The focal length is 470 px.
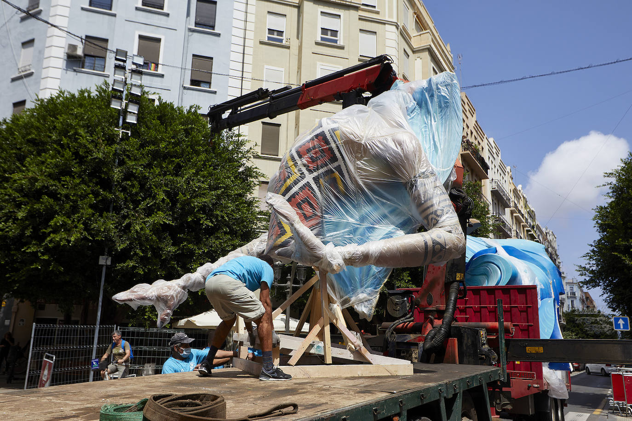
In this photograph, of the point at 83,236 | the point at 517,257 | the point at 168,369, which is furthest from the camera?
the point at 83,236

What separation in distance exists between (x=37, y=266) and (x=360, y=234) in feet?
32.6

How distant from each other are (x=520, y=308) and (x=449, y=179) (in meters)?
3.05

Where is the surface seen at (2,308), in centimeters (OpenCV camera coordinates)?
(-1251, 389, 1861)

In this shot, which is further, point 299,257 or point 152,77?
point 152,77

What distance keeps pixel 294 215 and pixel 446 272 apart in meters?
2.96

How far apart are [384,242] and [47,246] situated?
10294mm

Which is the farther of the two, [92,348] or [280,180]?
[92,348]

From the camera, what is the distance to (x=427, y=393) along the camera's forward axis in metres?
3.51

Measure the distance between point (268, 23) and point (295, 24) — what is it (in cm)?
136

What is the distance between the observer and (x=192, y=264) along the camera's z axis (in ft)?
43.5

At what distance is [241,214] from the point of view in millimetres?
14305

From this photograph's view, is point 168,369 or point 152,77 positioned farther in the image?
point 152,77

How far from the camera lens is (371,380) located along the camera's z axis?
156 inches

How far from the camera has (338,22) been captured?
2283 centimetres

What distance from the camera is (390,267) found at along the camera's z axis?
429 cm

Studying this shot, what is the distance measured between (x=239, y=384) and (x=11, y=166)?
11.5 m

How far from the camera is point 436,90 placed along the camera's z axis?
5.15 metres

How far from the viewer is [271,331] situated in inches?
159

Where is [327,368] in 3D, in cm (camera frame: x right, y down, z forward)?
(11, 142, 420)

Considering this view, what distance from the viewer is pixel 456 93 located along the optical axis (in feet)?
17.0

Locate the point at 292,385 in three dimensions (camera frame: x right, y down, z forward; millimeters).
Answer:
(-179, 1354, 3604)

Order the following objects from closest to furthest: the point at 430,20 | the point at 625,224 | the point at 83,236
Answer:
the point at 83,236 < the point at 625,224 < the point at 430,20
